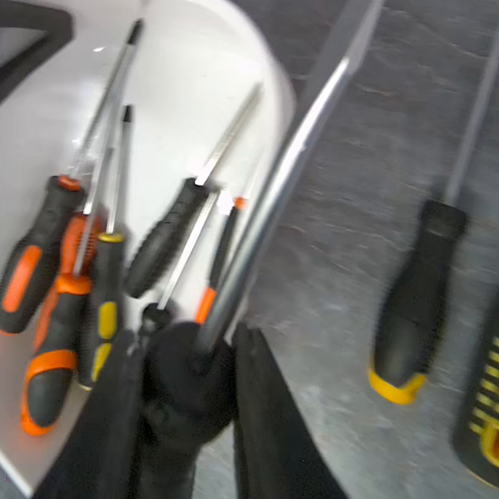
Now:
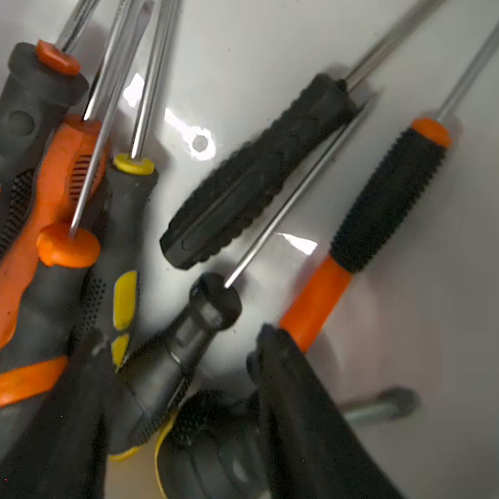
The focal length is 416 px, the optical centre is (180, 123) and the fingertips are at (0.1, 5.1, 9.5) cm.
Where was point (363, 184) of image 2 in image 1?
[217, 240]
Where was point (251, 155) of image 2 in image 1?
[157, 226]
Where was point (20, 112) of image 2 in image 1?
[51, 211]
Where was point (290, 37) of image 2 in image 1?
[178, 161]
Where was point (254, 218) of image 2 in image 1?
[168, 264]
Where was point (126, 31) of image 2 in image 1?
[102, 165]
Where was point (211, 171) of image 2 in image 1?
[144, 238]
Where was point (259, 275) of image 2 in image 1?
[176, 301]
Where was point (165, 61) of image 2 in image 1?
[124, 180]
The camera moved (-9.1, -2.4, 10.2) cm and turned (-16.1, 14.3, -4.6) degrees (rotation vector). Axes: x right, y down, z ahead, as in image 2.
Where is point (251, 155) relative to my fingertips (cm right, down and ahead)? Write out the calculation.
In image 1: (157, 226)
Lens distortion: small
Without the rotation = (157, 226) rotated by (16.1, -14.3, 4.6) degrees = (47, 102)
Disparity in x = 47 - 251 = -204 px
Pixels from centre = 47 - 180 = -133 px
Depth = (focal length * move right - pixels from centre * move ahead) / disparity = (416 * (-9.1) - (-133) * 10.2) / (-204) = (-3785.6 - (-1356.6)) / (-204) = -2429 / (-204) = 11.9 cm
Right of the camera = (x - centre x) * depth / focal length = (251 - 180) * 11.9 / 416 = 2.0 cm
Down from the camera = (y - centre y) * depth / focal length = (155 - 123) * 11.9 / 416 = 0.9 cm
Offset = (right, down, depth) - fingertips = (2.0, 0.9, 11.9) - (0.1, 5.1, 9.5) = (1.9, -4.2, 2.4) cm
Between the fingers? no
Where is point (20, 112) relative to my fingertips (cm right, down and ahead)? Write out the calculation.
In image 1: (51, 211)
Lens distortion: small
Without the rotation = (51, 211) rotated by (16.1, -14.3, 4.6) degrees = (-75, 79)
Disparity in x = -75 - 20 = -95 px
Pixels from centre = -75 - 180 = -255 px
Depth = (focal length * move right - pixels from centre * move ahead) / disparity = (416 * (-9.1) - (-255) * 10.2) / (-95) = (-3785.6 - (-2601)) / (-95) = -1184.6 / (-95) = 12.5 cm
Right of the camera = (x - centre x) * depth / focal length = (20 - 180) * 12.5 / 416 = -4.8 cm
Down from the camera = (y - centre y) * depth / focal length = (112 - 123) * 12.5 / 416 = -0.3 cm
Offset = (right, down, depth) - fingertips = (-4.8, -0.3, 12.5) - (0.1, 5.1, 9.5) = (-4.9, -5.4, 3.0) cm
Between the fingers? no
